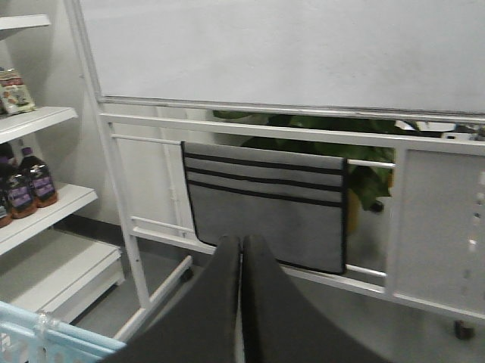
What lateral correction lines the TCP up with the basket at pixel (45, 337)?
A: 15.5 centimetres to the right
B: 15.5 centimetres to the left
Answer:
B: 15.5 centimetres to the left
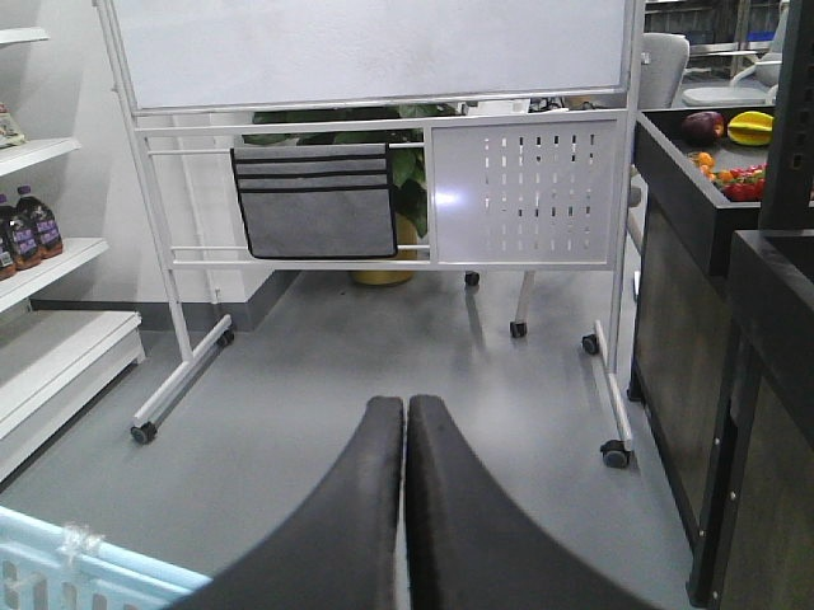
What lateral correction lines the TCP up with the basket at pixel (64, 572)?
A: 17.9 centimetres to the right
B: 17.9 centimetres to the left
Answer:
B: 17.9 centimetres to the left
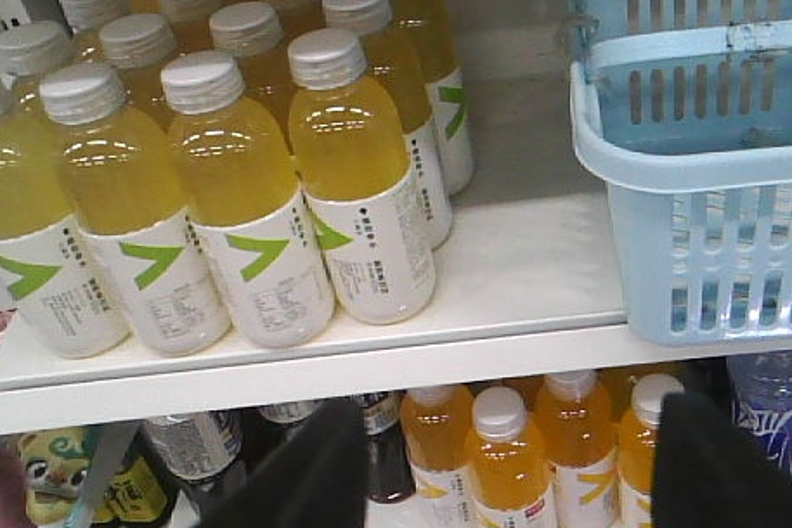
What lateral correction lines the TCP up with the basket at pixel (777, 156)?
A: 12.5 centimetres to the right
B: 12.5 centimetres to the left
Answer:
A: 12.5 centimetres to the right
